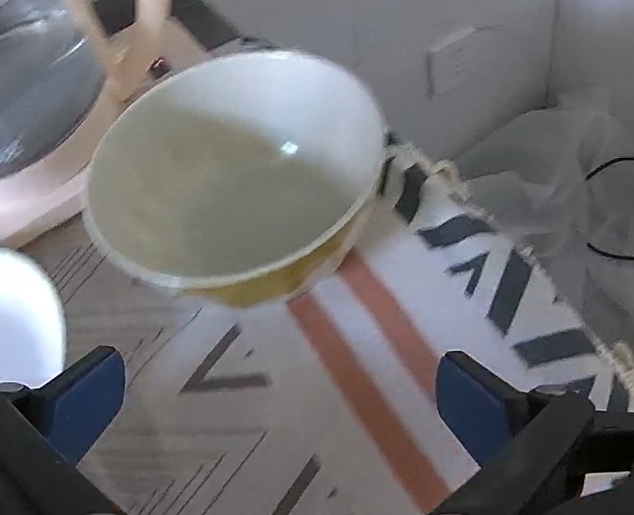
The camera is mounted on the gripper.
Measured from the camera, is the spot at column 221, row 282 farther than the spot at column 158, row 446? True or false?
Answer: False.
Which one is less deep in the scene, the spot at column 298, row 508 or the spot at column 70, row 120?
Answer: Of the spot at column 298, row 508 and the spot at column 70, row 120, the shallower in depth is the spot at column 298, row 508.
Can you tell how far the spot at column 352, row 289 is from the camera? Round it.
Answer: The scene depth at the spot at column 352, row 289 is 0.31 metres.
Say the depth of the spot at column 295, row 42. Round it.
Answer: The camera sees the spot at column 295, row 42 at a depth of 0.64 metres.
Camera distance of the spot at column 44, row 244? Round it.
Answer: The picture puts the spot at column 44, row 244 at a depth of 0.36 metres.
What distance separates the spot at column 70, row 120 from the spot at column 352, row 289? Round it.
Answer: The 3D distance between the spot at column 70, row 120 and the spot at column 352, row 289 comes to 0.20 metres.
